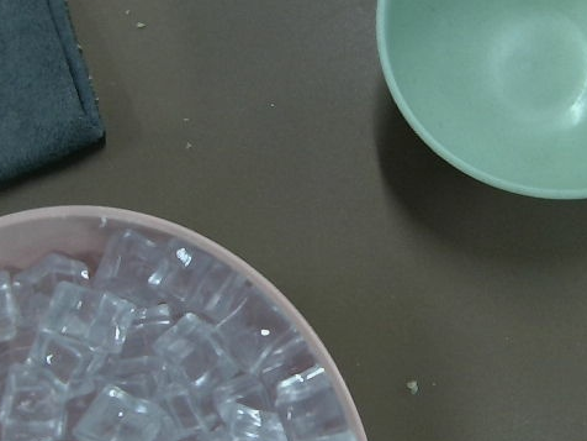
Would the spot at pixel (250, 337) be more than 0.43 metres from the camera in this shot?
No.
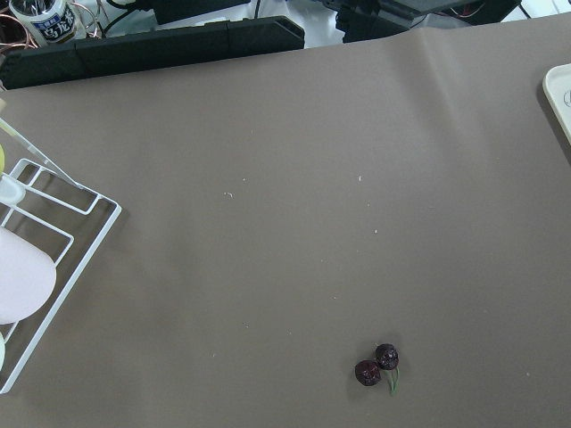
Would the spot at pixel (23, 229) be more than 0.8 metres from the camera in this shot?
No.
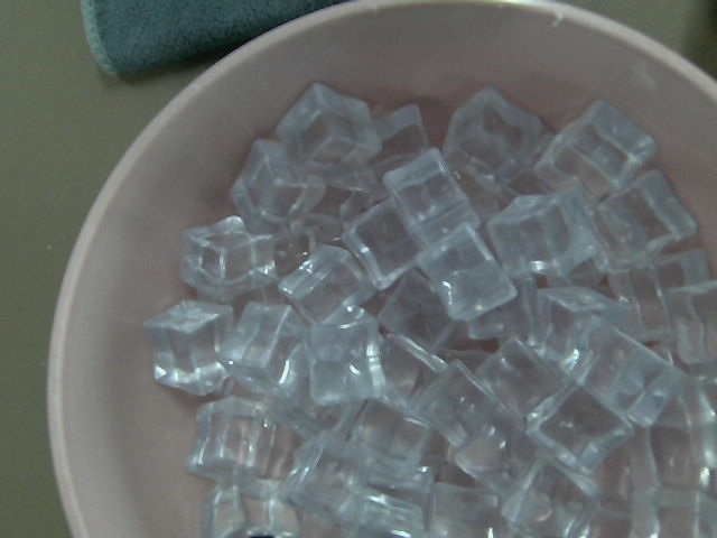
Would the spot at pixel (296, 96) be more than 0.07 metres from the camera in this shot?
Yes.
